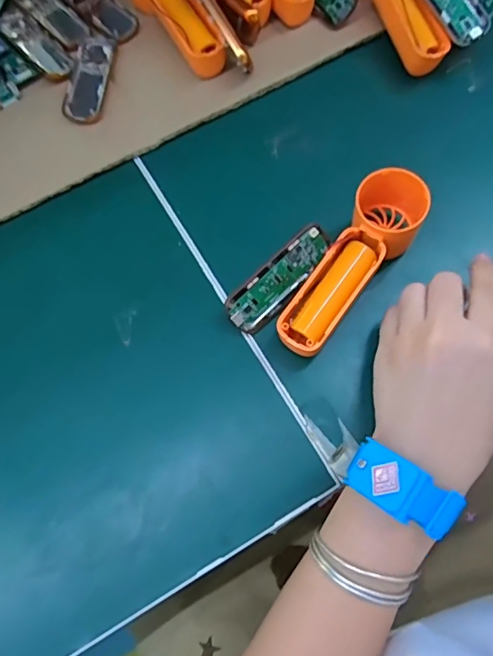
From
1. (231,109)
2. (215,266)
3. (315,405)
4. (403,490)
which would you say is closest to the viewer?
(403,490)

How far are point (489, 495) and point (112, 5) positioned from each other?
1.714 feet

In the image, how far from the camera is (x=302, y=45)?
1.290 ft

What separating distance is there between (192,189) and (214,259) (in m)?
0.058

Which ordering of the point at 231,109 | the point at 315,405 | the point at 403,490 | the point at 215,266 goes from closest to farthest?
the point at 403,490 → the point at 315,405 → the point at 215,266 → the point at 231,109

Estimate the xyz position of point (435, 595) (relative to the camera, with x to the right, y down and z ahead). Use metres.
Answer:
(0.137, 0.194, 0.357)

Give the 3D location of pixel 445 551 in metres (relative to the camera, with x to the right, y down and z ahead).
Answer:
(0.158, 0.177, 0.390)

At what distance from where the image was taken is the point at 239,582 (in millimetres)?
410

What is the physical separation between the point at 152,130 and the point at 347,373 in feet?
0.759

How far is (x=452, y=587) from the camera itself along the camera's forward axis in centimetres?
36.3

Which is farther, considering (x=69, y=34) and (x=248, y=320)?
(x=69, y=34)

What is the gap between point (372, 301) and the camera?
0.330m

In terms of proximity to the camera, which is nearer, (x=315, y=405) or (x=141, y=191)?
(x=315, y=405)

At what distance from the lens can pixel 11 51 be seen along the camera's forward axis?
1.274 feet

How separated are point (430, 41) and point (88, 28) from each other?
26.9 cm

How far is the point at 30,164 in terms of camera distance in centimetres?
36.4

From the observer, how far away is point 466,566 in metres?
0.378

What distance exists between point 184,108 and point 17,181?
0.445 ft

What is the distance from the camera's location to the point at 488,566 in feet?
1.245

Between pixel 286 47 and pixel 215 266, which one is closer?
pixel 215 266

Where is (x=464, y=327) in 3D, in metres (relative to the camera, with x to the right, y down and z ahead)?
(0.111, 0.000, 0.252)

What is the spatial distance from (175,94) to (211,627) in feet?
1.358

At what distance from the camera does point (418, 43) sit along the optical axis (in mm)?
364
